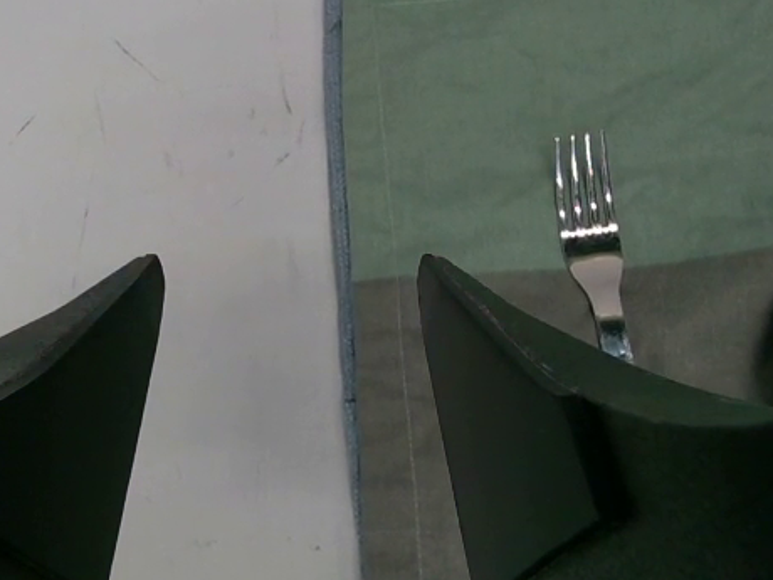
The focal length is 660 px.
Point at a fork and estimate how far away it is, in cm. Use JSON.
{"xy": [583, 180], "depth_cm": 29.6}
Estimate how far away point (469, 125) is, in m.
0.315
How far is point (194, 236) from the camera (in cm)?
34.4
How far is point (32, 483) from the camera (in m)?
0.078
